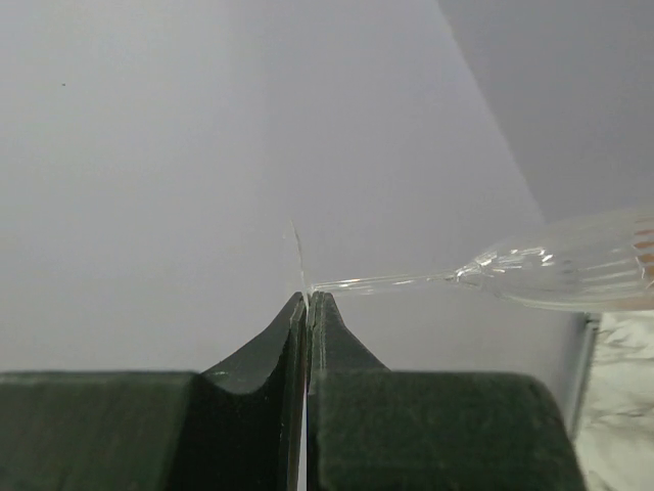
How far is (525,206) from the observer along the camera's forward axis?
26.81 inches

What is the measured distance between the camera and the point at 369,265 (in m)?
0.425

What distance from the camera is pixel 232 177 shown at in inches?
14.05

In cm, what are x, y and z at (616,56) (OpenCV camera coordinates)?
(36.7, -24.9, 50.9)

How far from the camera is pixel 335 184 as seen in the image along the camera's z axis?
1.328ft

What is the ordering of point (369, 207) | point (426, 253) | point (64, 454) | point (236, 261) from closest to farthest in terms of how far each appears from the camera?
1. point (64, 454)
2. point (236, 261)
3. point (369, 207)
4. point (426, 253)

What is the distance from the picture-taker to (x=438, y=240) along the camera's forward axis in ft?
1.660

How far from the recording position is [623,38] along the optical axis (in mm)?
493

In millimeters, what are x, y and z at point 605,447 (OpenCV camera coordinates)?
(401, 286, 578)

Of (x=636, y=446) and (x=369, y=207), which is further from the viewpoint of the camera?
(x=636, y=446)

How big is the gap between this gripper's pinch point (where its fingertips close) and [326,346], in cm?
5.8

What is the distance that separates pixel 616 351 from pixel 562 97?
17.01 inches

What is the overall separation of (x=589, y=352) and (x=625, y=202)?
269 mm

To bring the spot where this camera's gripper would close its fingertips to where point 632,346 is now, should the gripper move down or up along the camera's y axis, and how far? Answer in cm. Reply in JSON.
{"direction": "down", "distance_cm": 14.1}

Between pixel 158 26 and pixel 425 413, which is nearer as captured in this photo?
pixel 425 413

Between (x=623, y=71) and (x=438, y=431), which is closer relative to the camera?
(x=438, y=431)

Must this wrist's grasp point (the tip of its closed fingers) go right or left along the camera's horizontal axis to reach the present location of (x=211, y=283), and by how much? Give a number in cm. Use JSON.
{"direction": "left", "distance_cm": 9.7}

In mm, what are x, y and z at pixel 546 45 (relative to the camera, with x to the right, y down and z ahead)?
(292, -278, 536)

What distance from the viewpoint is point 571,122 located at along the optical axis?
59.1 centimetres

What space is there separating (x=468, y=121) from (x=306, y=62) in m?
0.290

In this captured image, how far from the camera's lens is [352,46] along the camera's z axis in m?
0.445

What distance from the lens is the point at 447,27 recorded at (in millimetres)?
576

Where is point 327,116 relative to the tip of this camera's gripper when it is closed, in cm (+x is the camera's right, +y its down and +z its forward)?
(0.4, -15.6, 26.0)

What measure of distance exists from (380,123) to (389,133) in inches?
0.68

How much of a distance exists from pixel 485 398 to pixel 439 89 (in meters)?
0.580

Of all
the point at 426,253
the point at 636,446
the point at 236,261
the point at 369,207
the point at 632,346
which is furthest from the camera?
the point at 632,346

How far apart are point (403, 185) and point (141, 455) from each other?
46.2cm
